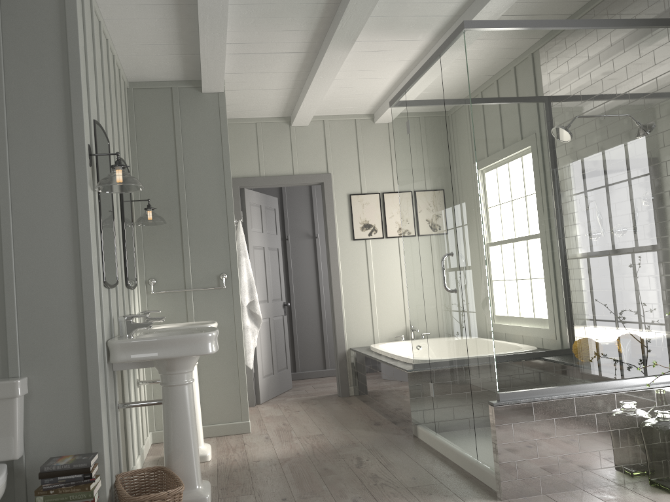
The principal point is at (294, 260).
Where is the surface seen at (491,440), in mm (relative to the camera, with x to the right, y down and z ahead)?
(999, 918, 2932)

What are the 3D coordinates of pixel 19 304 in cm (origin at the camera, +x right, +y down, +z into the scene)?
(-125, 20, 263)

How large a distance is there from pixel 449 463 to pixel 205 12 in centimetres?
295

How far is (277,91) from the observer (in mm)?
4958

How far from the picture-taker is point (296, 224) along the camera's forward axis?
6.99 m

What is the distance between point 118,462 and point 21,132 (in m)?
1.72

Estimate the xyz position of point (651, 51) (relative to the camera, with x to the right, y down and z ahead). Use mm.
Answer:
(1889, -1106, 3060)

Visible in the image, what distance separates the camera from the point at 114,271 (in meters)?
3.20

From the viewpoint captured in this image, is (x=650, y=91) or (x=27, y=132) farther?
(x=650, y=91)

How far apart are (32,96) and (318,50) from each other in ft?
7.11

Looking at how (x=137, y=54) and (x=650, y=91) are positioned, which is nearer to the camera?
(x=650, y=91)

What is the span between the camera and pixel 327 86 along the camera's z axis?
15.3 ft

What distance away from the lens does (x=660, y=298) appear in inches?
117

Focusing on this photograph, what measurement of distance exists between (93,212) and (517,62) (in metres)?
2.26

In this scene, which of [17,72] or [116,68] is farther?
[116,68]

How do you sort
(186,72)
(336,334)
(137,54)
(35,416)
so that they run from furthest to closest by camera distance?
(336,334), (186,72), (137,54), (35,416)

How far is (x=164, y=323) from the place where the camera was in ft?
14.5

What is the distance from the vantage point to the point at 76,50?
2.72 metres

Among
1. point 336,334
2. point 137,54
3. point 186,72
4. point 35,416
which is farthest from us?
point 336,334

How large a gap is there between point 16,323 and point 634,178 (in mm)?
3126

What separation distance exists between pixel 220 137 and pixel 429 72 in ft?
6.00

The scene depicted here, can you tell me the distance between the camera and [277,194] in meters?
6.98

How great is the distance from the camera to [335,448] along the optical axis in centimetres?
385
